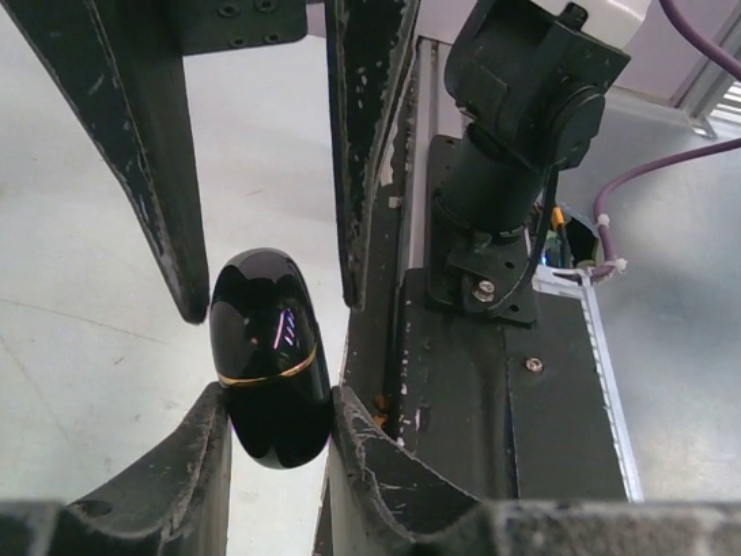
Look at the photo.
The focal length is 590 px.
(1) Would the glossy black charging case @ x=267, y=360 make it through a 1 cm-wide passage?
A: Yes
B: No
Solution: B
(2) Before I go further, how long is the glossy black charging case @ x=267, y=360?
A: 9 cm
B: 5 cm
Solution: B
